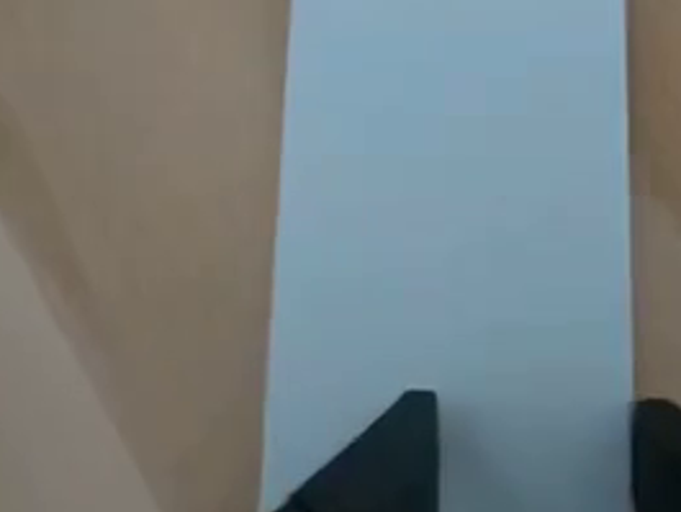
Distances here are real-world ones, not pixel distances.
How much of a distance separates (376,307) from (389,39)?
0.133 feet

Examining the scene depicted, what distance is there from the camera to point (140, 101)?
144mm

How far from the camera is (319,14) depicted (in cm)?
13.0

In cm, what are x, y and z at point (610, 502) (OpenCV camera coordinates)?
(3.4, 3.2, 10.2)

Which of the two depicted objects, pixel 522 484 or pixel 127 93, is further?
pixel 127 93

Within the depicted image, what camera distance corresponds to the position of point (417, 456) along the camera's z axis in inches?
3.31

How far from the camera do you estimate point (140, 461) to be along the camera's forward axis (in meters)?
0.129

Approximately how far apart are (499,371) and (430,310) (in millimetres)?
13

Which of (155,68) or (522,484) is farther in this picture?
(155,68)

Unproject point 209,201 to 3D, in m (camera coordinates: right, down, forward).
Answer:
(-0.020, -0.008, 0.137)

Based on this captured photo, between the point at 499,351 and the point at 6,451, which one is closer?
the point at 499,351

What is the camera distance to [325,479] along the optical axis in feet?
0.261

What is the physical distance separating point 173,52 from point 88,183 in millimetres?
26

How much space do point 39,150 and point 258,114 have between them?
1.48 inches

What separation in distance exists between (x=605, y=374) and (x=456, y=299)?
0.073 feet

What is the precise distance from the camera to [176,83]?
14.3 centimetres

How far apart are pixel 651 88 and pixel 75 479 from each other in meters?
0.105

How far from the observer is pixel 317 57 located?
5.03 inches

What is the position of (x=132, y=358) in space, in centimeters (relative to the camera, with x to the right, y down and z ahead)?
(-3.2, 1.6, 13.3)

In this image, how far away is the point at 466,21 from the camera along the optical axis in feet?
0.407

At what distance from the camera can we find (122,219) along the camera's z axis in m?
0.139
